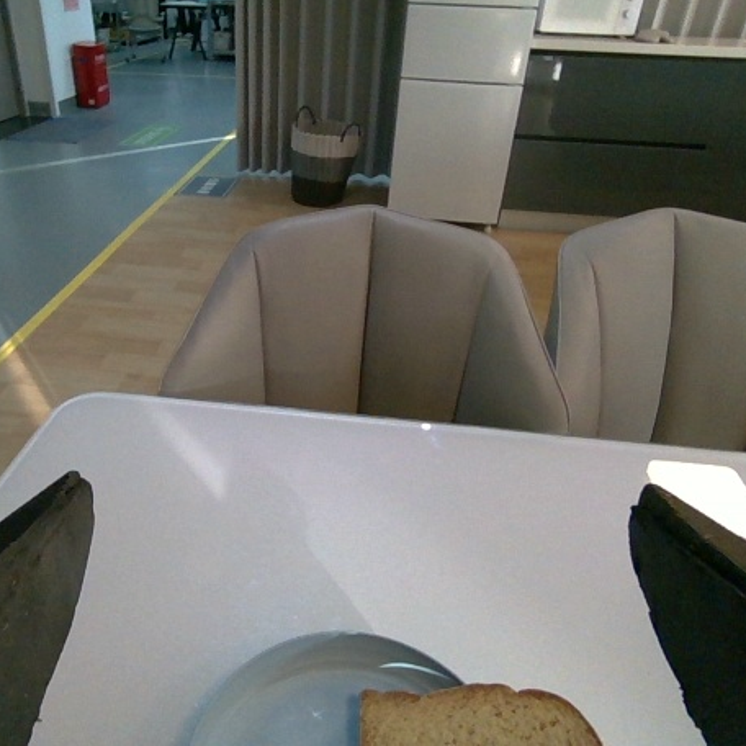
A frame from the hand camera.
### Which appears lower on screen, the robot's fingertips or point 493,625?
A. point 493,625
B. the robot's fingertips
A

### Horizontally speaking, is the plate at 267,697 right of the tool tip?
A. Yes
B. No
B

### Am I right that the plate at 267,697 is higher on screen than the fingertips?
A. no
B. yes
A

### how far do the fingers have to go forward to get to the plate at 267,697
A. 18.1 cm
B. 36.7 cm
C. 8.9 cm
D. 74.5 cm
A

